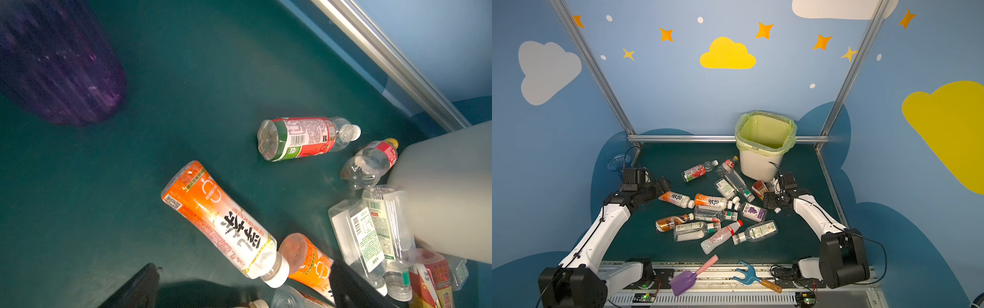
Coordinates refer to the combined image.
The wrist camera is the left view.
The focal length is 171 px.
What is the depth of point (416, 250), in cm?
37.5
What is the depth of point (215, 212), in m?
0.195
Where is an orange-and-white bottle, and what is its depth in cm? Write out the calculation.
Pixel: (220, 221)
Edge pixels: (174, 175), (282, 283)
Span in the image = sqrt((282 - 174)^2 + (283 - 175)^2) = 153 px
Physical span: about 18.2 cm
Depth = focal length * physical span / span in the image = 171 * 18.2 / 153 = 20.3 cm
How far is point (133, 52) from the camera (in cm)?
23.3
